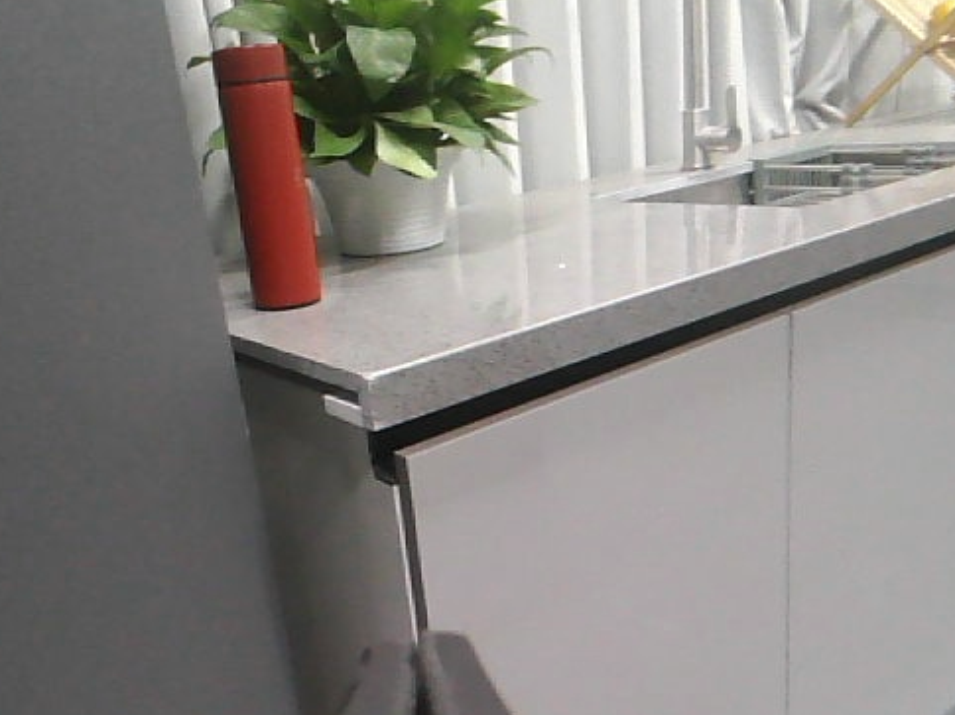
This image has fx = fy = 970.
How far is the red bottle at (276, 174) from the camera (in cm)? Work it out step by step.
Actual span ~ 6.4 cm
Edges: (235, 182), (303, 170)
Span in the image = sqrt((303 - 235)**2 + (182 - 170)**2) = 69 px
Distance from the camera = focal length * actual span / span in the image = 970 * 6.4 / 69 = 90.0 cm
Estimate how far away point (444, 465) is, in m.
0.758
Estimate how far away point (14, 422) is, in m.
0.570
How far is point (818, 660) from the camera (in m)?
1.140
